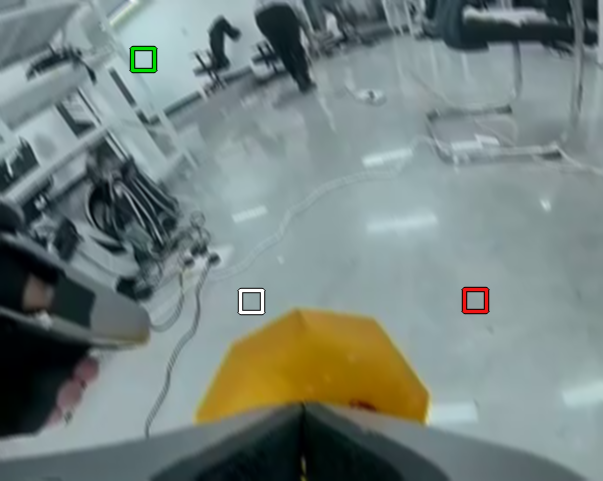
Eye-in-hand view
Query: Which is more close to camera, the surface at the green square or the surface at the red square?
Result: The closer one is the surface at the red square.
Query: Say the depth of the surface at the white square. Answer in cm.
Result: Maybe 72.7 cm.
